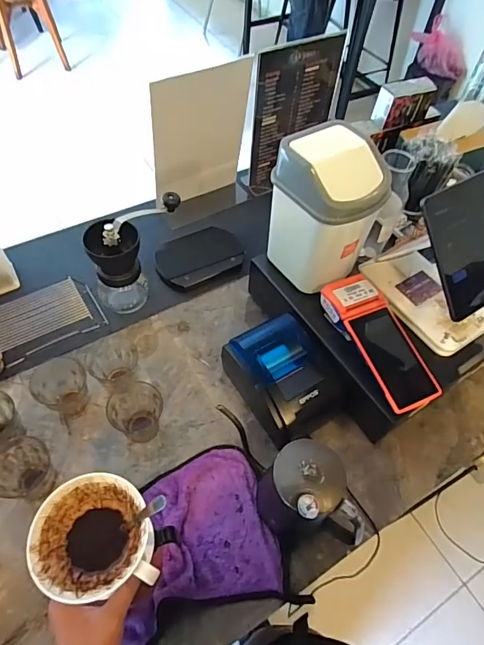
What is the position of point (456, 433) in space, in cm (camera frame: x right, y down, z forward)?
(35.1, 18.2, 69.3)

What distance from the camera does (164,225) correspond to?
889 millimetres

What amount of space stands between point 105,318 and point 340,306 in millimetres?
419

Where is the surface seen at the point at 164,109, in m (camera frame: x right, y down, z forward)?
(-0.137, -0.374, 0.746)

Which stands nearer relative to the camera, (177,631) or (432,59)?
(177,631)

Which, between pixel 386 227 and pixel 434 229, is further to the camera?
pixel 386 227

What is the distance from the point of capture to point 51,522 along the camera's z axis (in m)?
0.432

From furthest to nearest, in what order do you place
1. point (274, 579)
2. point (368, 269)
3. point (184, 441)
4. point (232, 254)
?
point (232, 254)
point (368, 269)
point (184, 441)
point (274, 579)

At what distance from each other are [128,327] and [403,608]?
4.025ft

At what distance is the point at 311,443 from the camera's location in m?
0.533

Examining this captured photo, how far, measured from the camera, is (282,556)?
57.3 cm

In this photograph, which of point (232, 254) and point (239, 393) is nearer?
point (239, 393)

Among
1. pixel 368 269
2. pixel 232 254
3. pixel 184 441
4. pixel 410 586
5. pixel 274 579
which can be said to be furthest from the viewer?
pixel 410 586

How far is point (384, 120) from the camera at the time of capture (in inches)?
39.96

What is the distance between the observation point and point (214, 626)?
1.746 feet

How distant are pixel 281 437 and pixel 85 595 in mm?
327

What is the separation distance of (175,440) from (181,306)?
0.264 meters

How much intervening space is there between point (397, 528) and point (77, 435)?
1.135 m

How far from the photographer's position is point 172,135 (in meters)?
0.798

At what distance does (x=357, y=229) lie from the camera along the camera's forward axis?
617 millimetres

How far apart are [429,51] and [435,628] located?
8.712 feet

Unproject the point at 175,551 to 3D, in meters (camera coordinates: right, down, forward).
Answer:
(-0.088, 0.300, 0.557)

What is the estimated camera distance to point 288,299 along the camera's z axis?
0.707m
